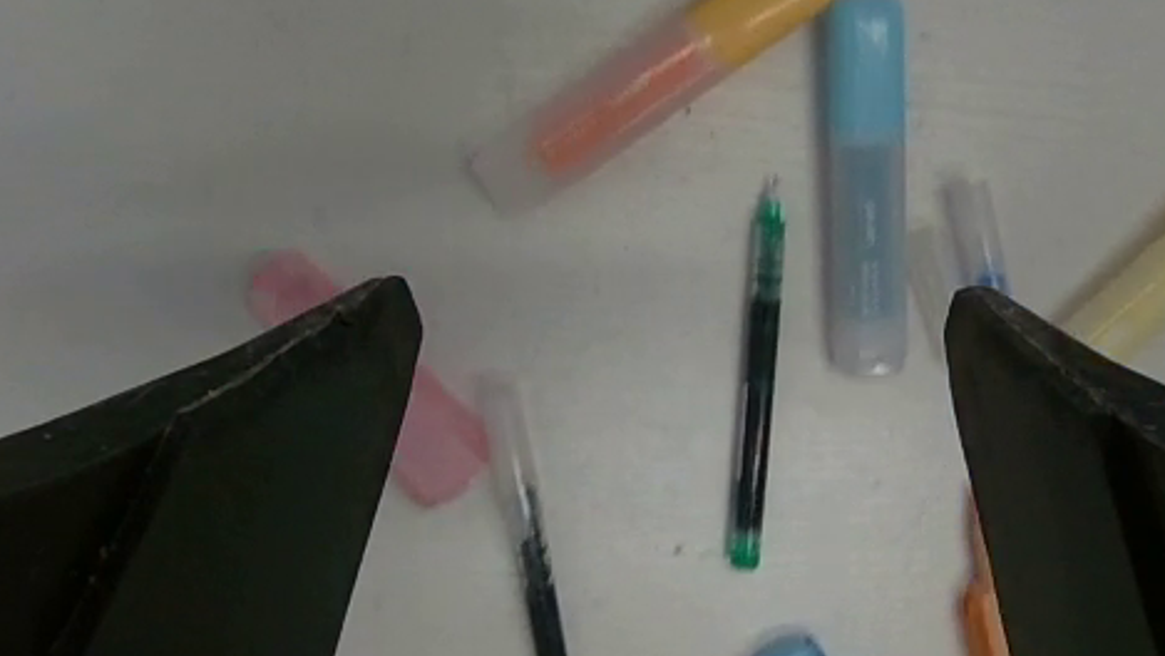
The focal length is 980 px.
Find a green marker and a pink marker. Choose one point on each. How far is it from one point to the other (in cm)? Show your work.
Green marker: at (743, 545), depth ≈ 30.4 cm
Pink marker: at (440, 453), depth ≈ 27.9 cm
Offset across the image ≈ 9.5 cm
Depth offset = 30.4 − 27.9 = 2.5 cm
Total distance = √(offset across the image² + depth offset²) = √(9.5² + 2.5²) = 9.8 cm
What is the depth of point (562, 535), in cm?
30.0
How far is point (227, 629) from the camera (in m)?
0.095
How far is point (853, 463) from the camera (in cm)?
31.7
